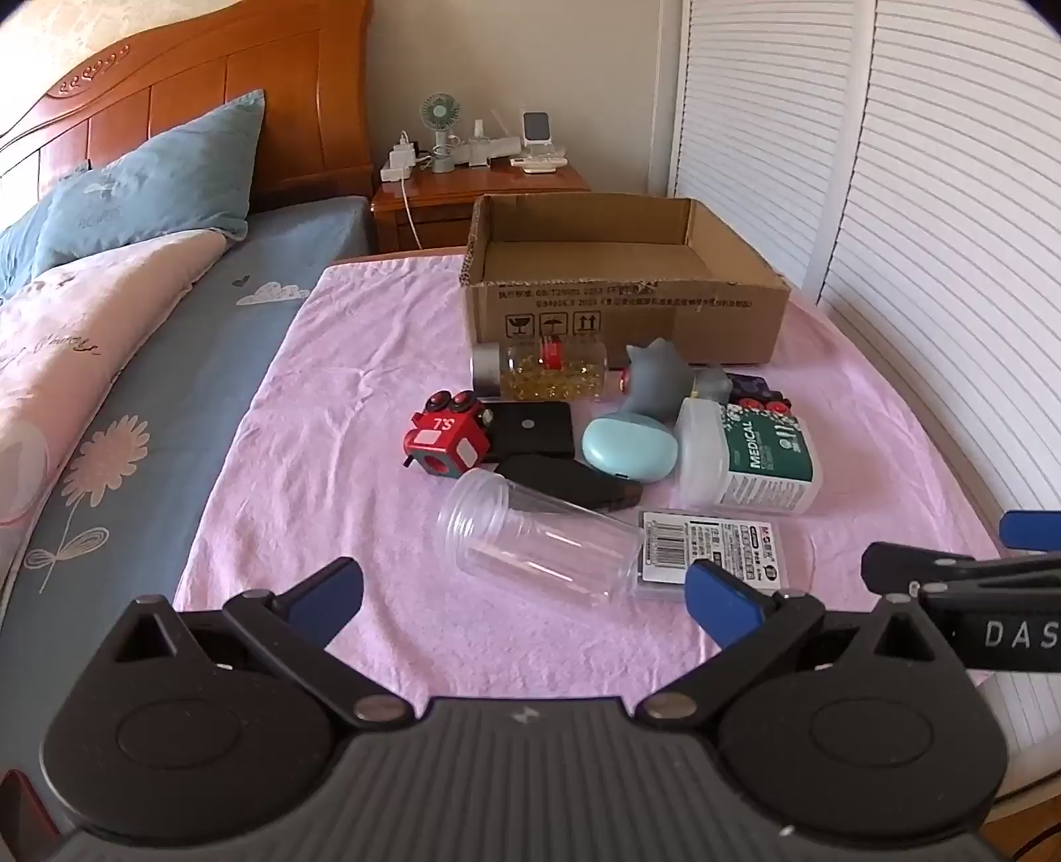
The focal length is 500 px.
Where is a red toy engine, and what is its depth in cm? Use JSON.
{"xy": [447, 441], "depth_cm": 27.7}
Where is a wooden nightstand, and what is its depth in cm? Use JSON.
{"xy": [439, 199], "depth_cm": 93.1}
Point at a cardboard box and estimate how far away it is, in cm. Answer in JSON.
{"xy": [668, 288], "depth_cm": 32.9}
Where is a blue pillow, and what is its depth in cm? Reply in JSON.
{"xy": [186, 178], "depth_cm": 75.2}
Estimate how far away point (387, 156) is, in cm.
111.8
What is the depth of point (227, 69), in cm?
79.3
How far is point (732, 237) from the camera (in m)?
0.419
